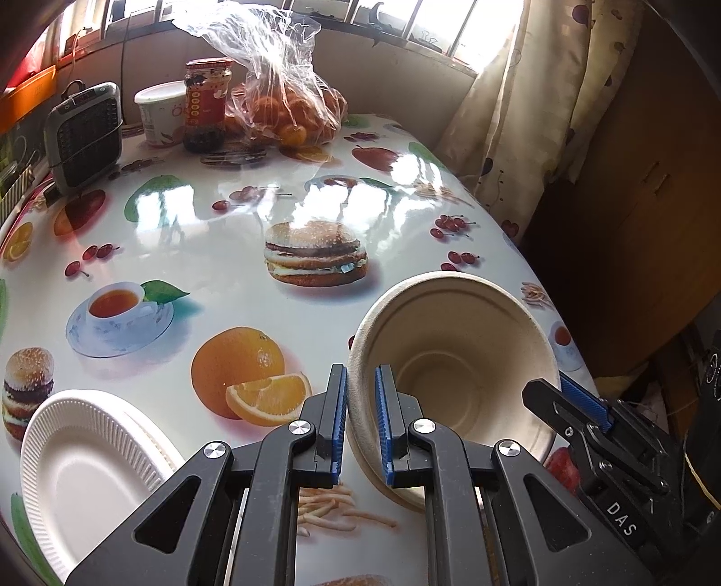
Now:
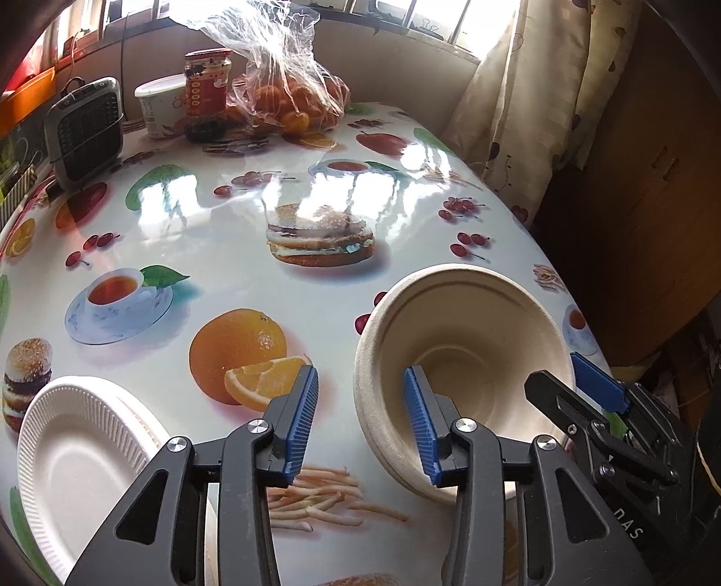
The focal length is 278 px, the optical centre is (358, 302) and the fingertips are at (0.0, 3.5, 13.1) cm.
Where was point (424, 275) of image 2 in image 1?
[413, 283]
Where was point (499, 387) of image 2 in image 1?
[487, 394]
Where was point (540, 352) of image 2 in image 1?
[527, 359]
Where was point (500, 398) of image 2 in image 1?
[488, 404]
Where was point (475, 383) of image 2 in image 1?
[462, 388]
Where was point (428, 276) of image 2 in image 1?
[417, 285]
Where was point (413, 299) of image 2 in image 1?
[402, 308]
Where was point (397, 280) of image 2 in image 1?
[386, 289]
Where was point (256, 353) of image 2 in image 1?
[255, 370]
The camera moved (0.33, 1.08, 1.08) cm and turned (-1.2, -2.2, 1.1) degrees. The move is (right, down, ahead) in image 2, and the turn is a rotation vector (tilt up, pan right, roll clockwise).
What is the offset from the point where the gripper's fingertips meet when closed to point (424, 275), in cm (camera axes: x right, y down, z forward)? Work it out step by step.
In image 1: (413, 283)
Lens distortion: small
With the camera's turn undone = (413, 283) rotated by (1.2, 2.2, -1.1) degrees = (424, 276)
Disparity in y = 276 - 275 = 1 px, too small to triangulate
Depth ≈ 14.4 cm
Right of the camera = (x - centre x) × depth / focal length = (424 - 358) × 14.4 / 278 = 3.4 cm
Down from the camera = (y - centre y) × depth / focal length = (275 - 302) × 14.4 / 278 = -1.4 cm
Offset = (right, down, depth) - fingertips = (3.4, -1.4, 14.4) - (0.0, 3.5, 13.1) = (3.4, -4.9, 1.3) cm
Between the fingers? no
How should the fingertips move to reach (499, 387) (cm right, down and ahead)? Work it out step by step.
In image 1: (487, 394)
Lens distortion: too large to triangulate
Depth ≈ 15.9 cm
Right of the camera ≈ 9.2 cm
Down from the camera ≈ 5.6 cm
Offset = (right, down, depth) - fingertips = (9.2, 5.6, 15.9) - (0.0, 3.5, 13.1) = (9.2, 2.1, 2.8) cm
Between the fingers? no
